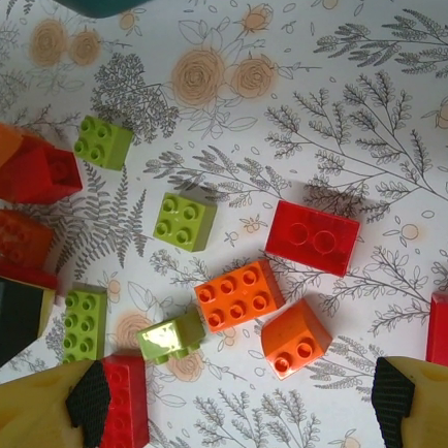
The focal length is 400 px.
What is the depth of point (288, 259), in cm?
23.2
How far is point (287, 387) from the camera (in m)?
0.256
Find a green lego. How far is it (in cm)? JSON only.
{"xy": [174, 338], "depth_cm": 25.0}
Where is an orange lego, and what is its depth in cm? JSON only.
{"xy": [246, 293], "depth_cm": 24.6}
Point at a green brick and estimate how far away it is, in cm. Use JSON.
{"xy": [184, 224], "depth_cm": 26.2}
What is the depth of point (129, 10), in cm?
30.1
